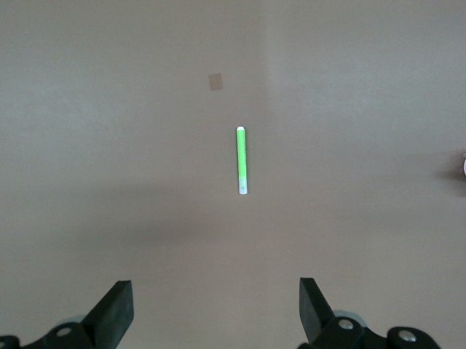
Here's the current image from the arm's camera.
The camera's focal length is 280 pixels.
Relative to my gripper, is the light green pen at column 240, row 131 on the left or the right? I'd say right.
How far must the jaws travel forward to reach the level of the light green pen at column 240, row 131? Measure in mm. 392 mm or so.
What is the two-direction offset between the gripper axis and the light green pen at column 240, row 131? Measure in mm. Move the gripper 20 mm right and 118 mm up.
